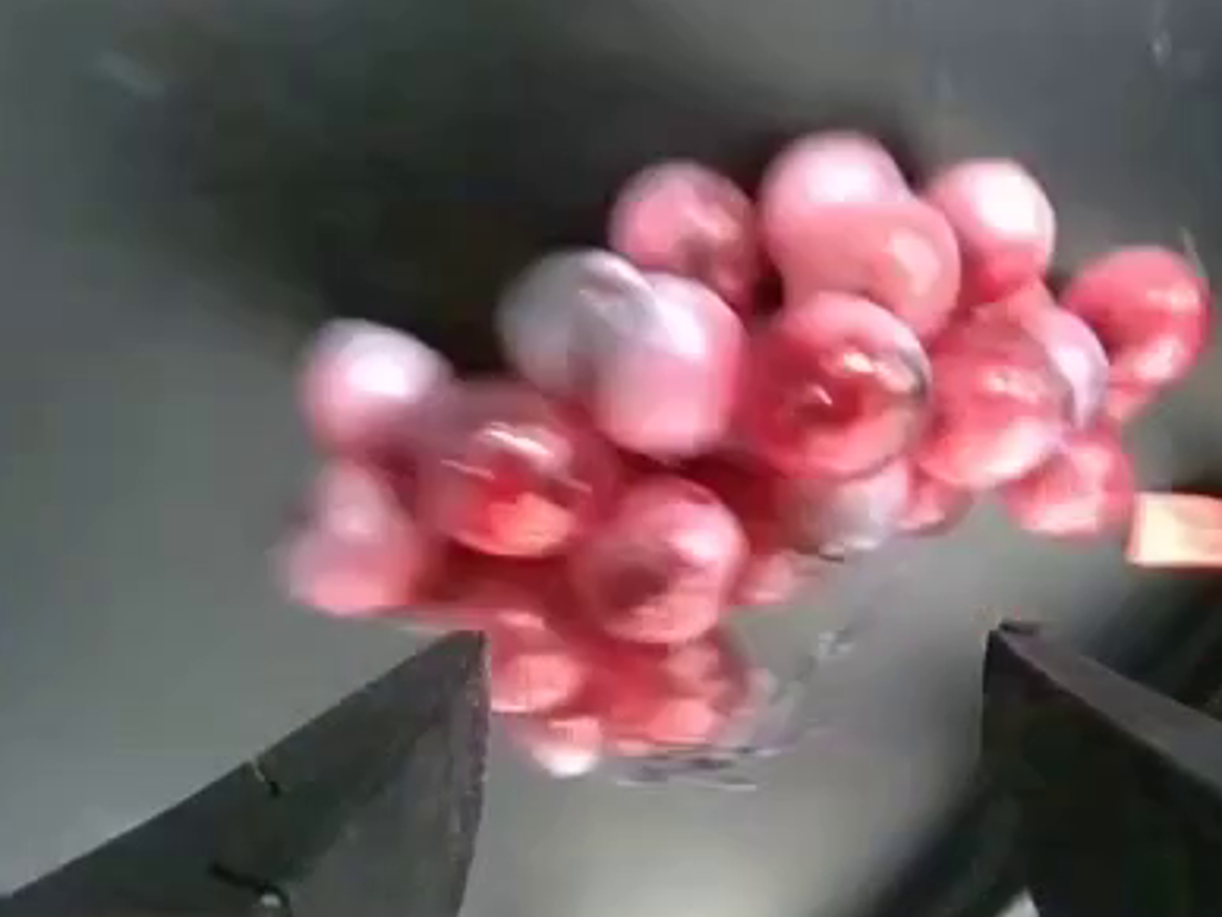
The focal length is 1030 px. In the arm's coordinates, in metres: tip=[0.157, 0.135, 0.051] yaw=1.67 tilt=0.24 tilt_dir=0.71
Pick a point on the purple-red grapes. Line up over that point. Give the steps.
Purple-red grapes: pixel (732, 423)
Spot straight below the gripper: (732, 596)
Offset right in the picture ≈ 0.001 m
Offset up in the picture ≈ 0.020 m
Picture right, in the arm's axes = (cos(yaw), sin(yaw)) = (cos(1.67), sin(1.67)) = (-0.099, 0.995)
Picture up, in the arm's axes = (-sin(yaw), cos(yaw)) = (-0.995, -0.099)
Move = offset right × picture right + offset up × picture up = 0.001 × (-0.099, 0.995) + 0.020 × (-0.995, -0.099) = (-0.020, -0.001) m
Target = tip + move = (0.157, 0.135) + (-0.020, -0.001) = (0.137, 0.134) m
Distance to move = √((-0.020)² + (-0.001)²) = 0.02002 m
Lined up to begin with (within 0.02 m)? 0.02002 ≥ 0.02, so no
